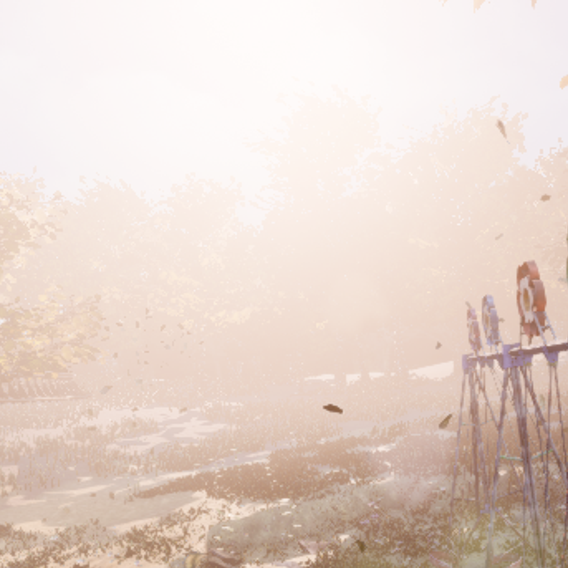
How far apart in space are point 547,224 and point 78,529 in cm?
5892

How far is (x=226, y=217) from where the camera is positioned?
6937 cm

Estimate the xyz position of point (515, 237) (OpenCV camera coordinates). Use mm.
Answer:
(27520, -5537, 60721)

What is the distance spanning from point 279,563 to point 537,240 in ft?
198

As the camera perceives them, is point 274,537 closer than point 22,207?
Yes

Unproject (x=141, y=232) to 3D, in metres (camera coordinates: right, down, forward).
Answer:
(-16.38, -5.52, 69.64)

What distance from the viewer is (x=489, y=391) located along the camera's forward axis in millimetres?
62629

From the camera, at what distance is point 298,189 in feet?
266

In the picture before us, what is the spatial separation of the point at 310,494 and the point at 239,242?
52063 millimetres

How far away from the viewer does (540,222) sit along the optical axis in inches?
2471

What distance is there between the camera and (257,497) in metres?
23.2

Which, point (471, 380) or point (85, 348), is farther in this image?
point (85, 348)

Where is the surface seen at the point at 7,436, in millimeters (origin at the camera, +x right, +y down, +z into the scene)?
(-24814, 14360, 52147)

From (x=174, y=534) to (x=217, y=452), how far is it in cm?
2516

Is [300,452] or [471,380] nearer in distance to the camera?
[471,380]

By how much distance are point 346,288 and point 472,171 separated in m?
22.2

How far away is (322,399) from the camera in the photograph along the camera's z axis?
63.5 metres

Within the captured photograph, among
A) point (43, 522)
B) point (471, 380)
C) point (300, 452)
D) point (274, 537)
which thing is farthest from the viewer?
point (300, 452)

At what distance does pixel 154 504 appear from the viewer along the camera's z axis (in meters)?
27.7

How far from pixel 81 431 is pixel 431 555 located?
43418 millimetres

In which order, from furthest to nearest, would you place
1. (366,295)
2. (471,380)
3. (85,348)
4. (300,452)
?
(366,295), (85,348), (300,452), (471,380)

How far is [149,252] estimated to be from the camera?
72725mm

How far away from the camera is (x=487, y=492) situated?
1400cm
